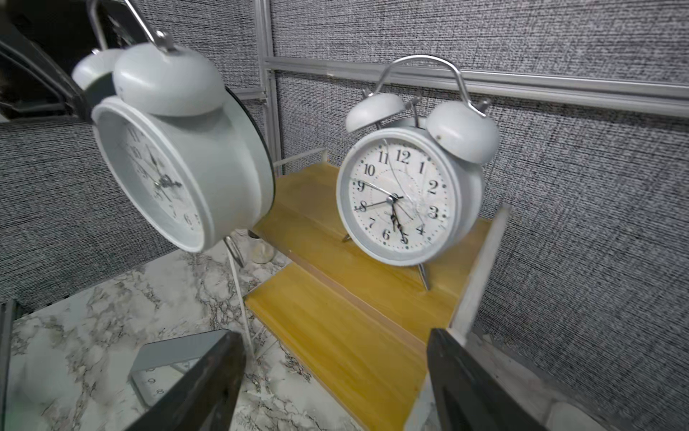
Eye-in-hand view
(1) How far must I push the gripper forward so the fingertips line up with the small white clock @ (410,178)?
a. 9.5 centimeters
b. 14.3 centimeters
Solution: a
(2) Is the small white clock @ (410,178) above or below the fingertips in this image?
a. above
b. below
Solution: a
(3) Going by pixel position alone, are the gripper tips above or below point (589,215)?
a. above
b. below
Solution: b
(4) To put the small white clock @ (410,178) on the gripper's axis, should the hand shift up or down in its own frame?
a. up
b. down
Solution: a
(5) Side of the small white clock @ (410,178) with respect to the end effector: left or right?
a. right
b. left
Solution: a
